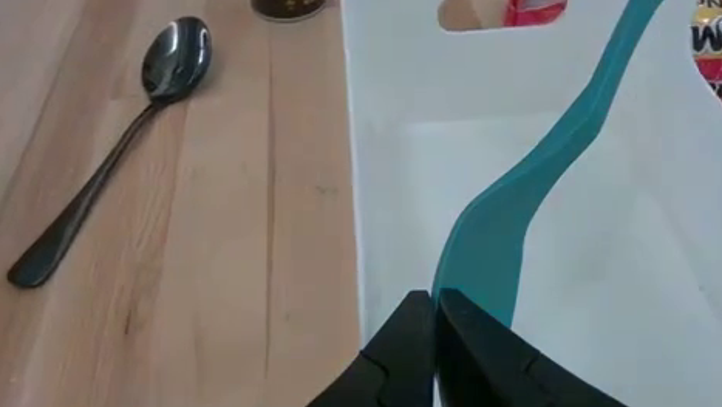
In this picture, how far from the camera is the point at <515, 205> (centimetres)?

About 12.9 centimeters

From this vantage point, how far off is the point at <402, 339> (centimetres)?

About 7.9 centimeters

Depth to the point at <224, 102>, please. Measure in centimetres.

About 28.2 centimeters

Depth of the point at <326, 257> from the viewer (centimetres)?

About 21.5 centimeters

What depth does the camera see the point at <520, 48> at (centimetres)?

About 23.5 centimeters

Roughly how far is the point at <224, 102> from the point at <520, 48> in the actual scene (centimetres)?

About 15.8 centimeters

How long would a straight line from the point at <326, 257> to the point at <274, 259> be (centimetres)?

About 2.2 centimeters

